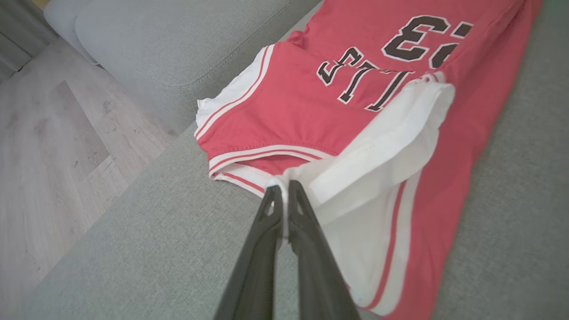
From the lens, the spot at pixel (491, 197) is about 138 millimeters away.
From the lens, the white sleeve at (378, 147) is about 115 millimeters away.
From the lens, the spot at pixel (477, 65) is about 166 millimeters away.
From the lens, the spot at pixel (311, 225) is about 77 millimeters away.
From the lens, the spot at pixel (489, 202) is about 137 millimeters away.
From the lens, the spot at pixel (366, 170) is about 110 millimeters away.
